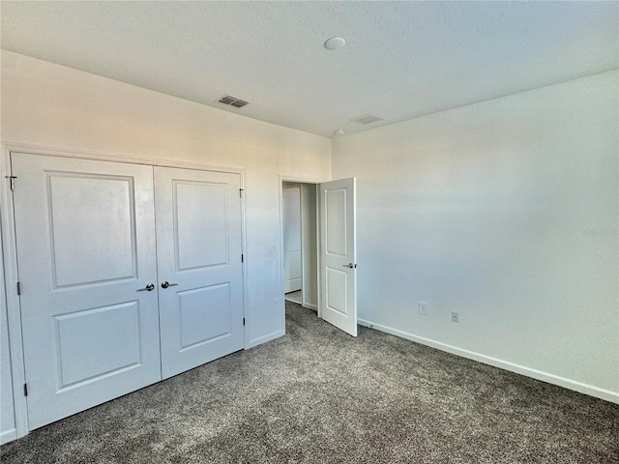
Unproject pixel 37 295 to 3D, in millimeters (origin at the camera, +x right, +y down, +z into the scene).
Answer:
(-2016, 469, 2150)

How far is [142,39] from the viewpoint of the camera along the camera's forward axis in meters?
1.87

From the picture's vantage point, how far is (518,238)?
111 inches

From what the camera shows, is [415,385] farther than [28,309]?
Yes

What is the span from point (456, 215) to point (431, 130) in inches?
40.1

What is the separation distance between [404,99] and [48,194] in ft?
10.4

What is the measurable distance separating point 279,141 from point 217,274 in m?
1.82

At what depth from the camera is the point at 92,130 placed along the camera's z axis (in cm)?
235

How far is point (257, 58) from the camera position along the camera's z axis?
211 centimetres

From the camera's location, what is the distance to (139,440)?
2.04 metres

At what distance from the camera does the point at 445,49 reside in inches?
79.8

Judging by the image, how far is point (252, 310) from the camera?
3504 millimetres

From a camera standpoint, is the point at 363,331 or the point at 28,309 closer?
the point at 28,309

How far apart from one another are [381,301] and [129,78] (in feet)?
12.0

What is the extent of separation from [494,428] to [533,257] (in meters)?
1.55

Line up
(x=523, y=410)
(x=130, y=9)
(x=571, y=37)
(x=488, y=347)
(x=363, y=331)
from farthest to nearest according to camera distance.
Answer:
(x=363, y=331)
(x=488, y=347)
(x=523, y=410)
(x=571, y=37)
(x=130, y=9)

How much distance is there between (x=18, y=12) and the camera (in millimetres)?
1616

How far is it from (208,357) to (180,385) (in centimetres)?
43

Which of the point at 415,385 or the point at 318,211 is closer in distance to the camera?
the point at 415,385

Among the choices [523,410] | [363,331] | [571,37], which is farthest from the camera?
[363,331]

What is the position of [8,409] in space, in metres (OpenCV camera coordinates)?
(-2.13, 1.25, 2.05)

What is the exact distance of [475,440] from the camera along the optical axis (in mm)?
1995

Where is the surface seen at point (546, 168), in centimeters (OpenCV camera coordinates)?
(216, -58, 265)
